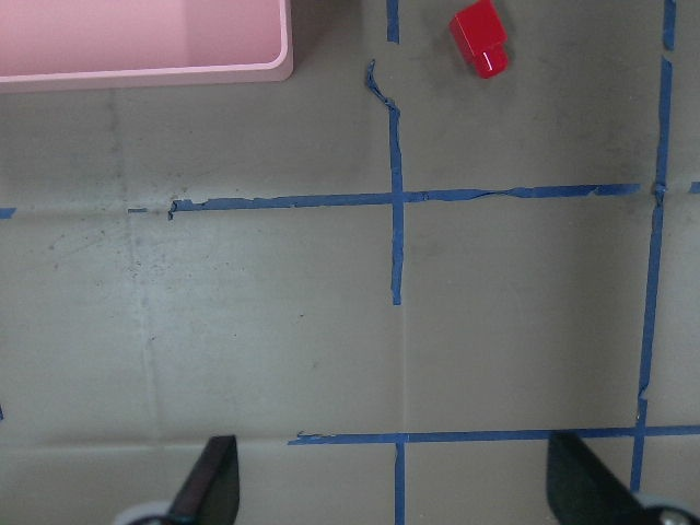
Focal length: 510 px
**Question:** Estimate the left/right move needed to align the gripper with the red block.
A) 9 cm to the left
B) 9 cm to the right
**Answer:** B

**Question:** vertical offset of the red block from the tool axis in the gripper's frame?
A) 22 cm up
B) 22 cm down
**Answer:** A

